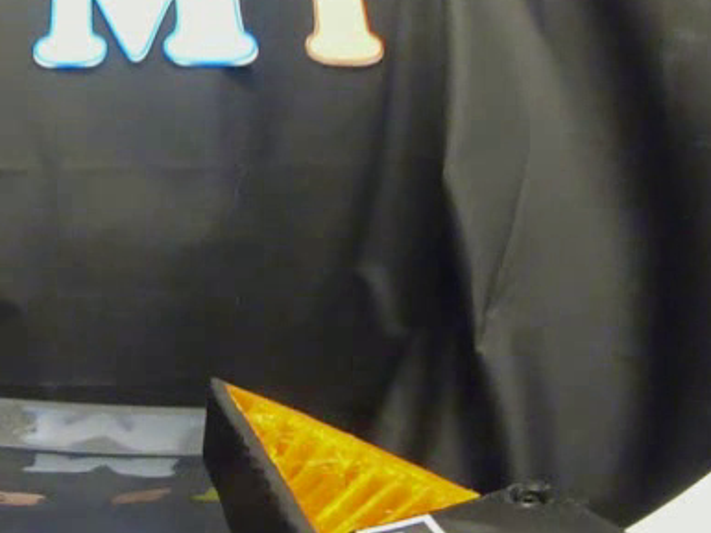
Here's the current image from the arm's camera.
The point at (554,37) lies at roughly 943 mm from the camera.
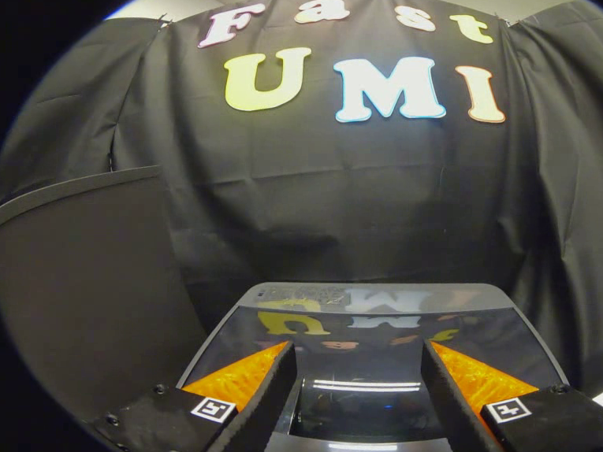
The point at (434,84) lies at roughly 660 mm from the camera.
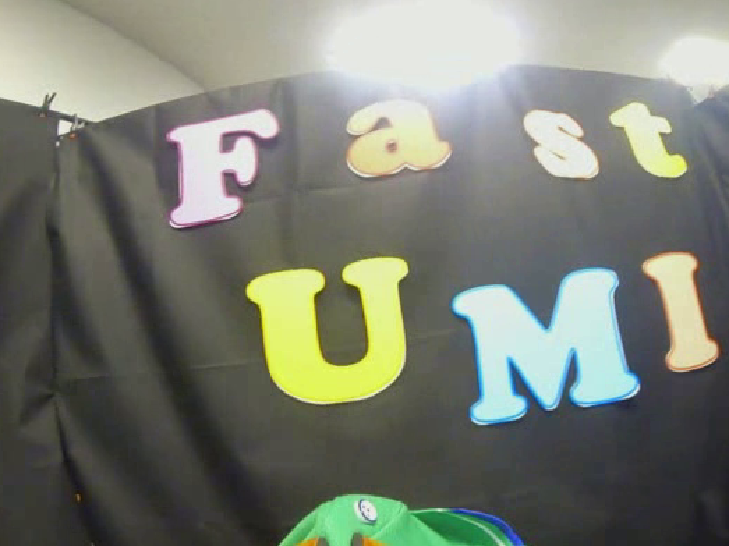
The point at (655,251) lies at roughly 881 mm from the camera.
